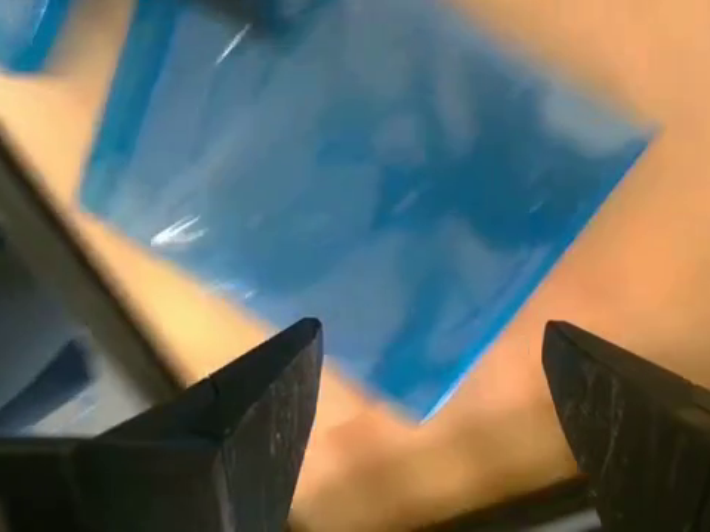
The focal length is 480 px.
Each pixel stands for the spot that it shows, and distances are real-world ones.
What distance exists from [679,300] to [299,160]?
14.6 cm

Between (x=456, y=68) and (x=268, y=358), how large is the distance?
118 mm

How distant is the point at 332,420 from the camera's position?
0.216 metres

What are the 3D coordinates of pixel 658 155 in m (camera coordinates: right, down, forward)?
(0.099, -0.036, 0.150)

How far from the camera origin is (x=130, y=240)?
0.215 metres

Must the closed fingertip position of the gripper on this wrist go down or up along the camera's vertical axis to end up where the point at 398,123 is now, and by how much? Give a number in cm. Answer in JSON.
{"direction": "up", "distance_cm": 6.8}

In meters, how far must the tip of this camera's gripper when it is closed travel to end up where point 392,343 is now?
0.087

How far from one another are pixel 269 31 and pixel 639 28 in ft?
0.394

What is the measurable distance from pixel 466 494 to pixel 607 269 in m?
0.117

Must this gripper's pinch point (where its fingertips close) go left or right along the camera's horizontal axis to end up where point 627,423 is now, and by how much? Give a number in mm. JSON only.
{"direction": "right", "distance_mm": 25}

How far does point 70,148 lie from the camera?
20.9 centimetres

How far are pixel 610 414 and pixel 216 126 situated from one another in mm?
163

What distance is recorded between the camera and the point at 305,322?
0.104 m

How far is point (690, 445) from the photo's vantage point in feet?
0.194

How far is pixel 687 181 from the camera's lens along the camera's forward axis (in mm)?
150

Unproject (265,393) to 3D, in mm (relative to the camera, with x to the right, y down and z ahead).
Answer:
(-13, 19, 72)

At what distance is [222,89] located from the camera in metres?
0.180

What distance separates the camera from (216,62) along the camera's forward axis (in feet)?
0.585

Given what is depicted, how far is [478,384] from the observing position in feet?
0.627

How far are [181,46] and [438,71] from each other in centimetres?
9.5

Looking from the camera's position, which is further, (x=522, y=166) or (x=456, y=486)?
(x=456, y=486)

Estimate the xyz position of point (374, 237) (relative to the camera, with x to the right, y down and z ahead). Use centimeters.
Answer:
(0.8, -1.1, 18.2)

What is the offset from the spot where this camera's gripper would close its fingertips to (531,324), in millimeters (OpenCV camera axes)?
(49, 3, 70)

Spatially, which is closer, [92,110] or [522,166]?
[522,166]
